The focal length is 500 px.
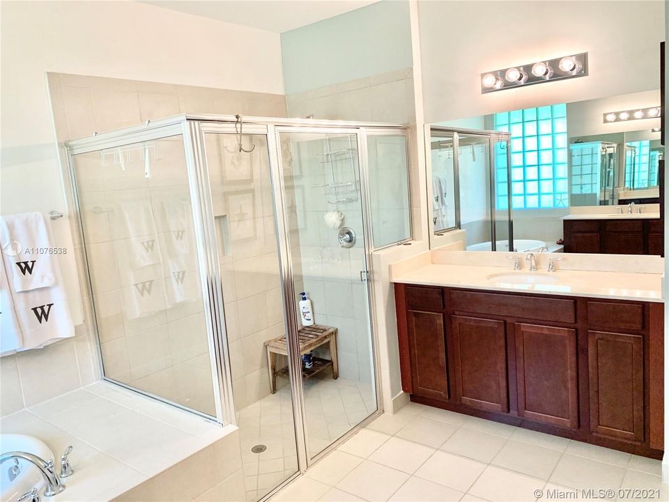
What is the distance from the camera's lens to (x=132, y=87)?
2.81 metres

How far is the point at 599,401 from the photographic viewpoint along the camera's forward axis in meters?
2.52

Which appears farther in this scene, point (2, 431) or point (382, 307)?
point (382, 307)

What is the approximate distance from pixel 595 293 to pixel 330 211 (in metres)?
1.46

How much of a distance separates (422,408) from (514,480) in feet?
2.78

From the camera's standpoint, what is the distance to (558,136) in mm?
2857

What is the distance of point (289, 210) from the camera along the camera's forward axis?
2.61 meters

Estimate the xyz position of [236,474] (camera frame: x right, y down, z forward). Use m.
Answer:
(-0.44, 1.01, 2.25)

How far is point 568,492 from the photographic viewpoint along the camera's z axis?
7.61 ft

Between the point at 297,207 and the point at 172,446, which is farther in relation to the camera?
the point at 297,207

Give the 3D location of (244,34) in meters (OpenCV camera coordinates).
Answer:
(-0.62, -1.50, 3.46)

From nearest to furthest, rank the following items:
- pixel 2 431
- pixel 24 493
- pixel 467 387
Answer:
pixel 24 493 < pixel 2 431 < pixel 467 387

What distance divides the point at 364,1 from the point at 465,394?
255cm

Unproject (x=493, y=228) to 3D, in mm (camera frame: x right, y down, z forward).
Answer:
(1017, -145, 3191)

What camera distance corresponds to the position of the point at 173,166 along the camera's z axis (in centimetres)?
221

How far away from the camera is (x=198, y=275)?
226cm

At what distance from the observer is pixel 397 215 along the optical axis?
3.36 m

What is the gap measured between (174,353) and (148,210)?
740 millimetres

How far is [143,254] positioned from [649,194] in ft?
8.71

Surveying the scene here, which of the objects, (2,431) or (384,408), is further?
(384,408)

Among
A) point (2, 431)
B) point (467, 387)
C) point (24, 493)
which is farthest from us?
point (467, 387)

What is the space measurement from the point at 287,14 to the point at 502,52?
4.63ft

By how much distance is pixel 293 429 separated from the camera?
2.61 m
